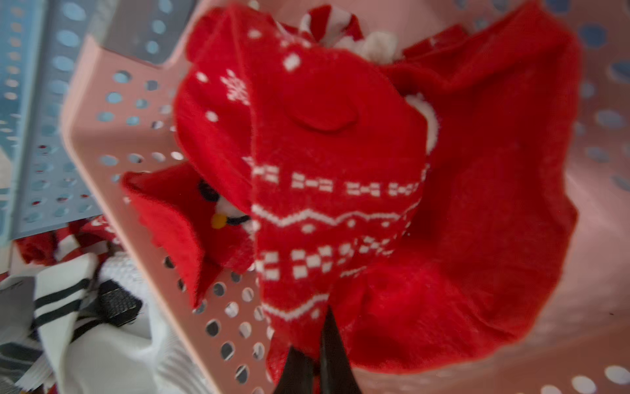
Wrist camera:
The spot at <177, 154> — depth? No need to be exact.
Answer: roughly 18 cm
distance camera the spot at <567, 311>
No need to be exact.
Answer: roughly 13 cm
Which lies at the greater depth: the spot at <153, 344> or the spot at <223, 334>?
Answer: the spot at <153, 344>
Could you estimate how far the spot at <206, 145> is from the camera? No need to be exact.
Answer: roughly 12 cm
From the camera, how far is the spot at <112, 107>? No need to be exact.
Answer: roughly 14 cm
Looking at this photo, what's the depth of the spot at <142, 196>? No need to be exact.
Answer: roughly 11 cm
